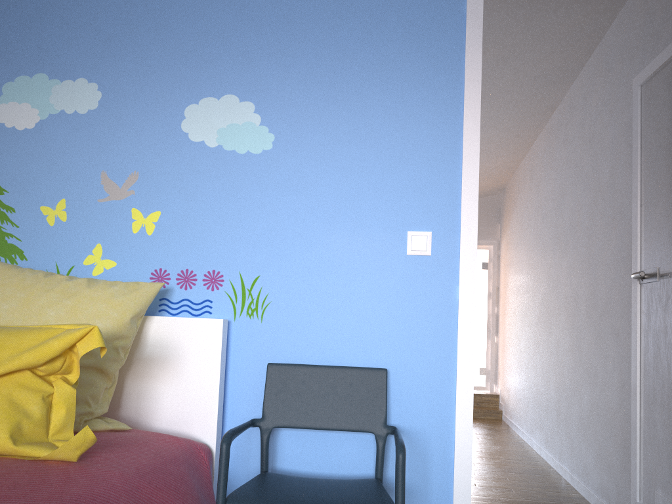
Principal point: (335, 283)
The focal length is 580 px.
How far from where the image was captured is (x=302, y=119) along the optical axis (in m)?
2.02

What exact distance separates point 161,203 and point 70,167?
1.25 ft

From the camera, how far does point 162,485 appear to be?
4.84ft

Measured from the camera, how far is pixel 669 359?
2.42m

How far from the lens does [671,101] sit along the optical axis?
249cm

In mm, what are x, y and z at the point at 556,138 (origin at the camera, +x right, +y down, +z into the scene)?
(1948, -1287, 5126)

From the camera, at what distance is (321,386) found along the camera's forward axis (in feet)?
6.14

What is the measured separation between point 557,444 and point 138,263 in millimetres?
3938

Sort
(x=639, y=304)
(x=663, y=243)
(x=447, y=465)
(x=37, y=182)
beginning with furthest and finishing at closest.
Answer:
1. (x=639, y=304)
2. (x=663, y=243)
3. (x=37, y=182)
4. (x=447, y=465)

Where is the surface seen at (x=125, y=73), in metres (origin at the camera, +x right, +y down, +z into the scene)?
(-0.77, -0.77, 2.12)

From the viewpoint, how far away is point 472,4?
1.96 meters

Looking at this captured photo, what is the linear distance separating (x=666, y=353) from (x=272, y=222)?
1.75m

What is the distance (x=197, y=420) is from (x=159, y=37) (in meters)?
1.37

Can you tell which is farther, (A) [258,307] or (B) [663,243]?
(B) [663,243]

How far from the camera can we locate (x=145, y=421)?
191cm

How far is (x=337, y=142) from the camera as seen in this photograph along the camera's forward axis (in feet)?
6.55

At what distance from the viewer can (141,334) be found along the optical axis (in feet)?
6.37

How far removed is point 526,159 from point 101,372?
578 centimetres

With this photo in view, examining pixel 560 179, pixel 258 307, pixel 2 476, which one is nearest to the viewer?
pixel 2 476

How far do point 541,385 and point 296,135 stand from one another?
4.20m

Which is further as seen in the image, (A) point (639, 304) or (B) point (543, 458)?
(B) point (543, 458)

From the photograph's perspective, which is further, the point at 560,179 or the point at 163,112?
the point at 560,179

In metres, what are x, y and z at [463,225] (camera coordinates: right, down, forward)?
(0.42, -0.19, 1.91)
